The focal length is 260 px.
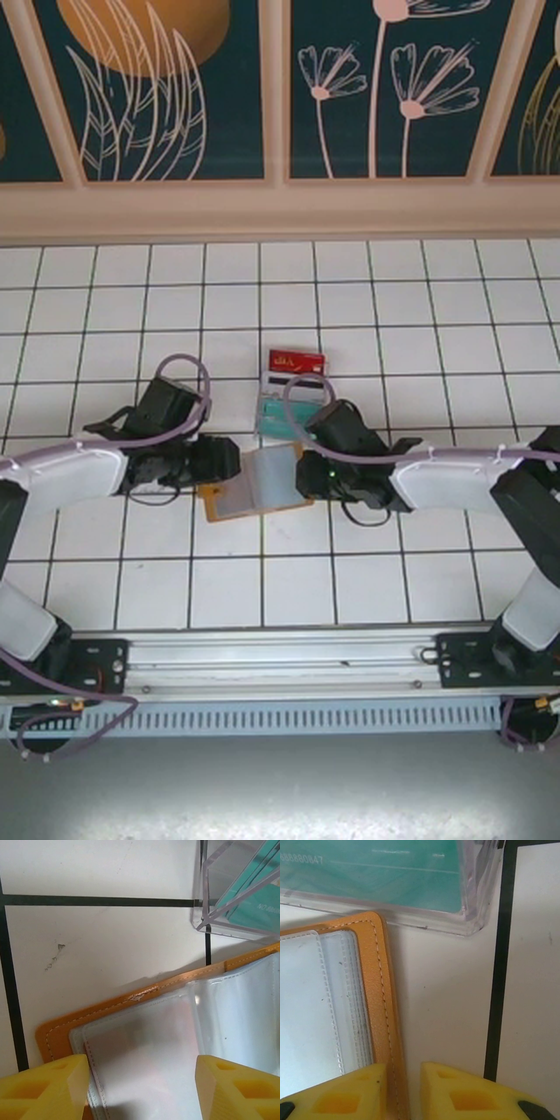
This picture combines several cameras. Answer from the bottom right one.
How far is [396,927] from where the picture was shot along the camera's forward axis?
9.4 cm

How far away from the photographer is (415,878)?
2.80 inches

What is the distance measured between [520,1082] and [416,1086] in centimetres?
3.5

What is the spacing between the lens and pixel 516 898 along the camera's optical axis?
0.267ft

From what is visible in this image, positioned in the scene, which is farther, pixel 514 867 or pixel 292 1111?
pixel 514 867

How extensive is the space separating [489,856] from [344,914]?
0.06 metres

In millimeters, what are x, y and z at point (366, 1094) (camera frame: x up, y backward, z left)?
(-30, -66, 14)

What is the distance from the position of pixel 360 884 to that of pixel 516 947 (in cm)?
5.3

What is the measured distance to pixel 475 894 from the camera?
73 mm

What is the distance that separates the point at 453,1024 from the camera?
0.09 m

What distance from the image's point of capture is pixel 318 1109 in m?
0.06

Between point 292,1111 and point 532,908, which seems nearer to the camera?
point 292,1111

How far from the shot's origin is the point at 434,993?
9.1 cm

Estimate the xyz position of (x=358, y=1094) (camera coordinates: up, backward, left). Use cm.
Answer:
(-3.1, -6.8, 1.7)

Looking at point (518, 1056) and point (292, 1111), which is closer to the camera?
point (292, 1111)

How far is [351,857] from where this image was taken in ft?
0.23

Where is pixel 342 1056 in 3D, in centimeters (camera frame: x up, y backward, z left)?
(-2.8, -9.2, 2.9)

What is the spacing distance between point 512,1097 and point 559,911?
0.05 metres

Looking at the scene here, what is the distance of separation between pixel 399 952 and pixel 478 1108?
5.6 centimetres

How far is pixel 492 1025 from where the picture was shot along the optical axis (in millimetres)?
85

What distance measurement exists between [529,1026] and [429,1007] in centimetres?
3.2
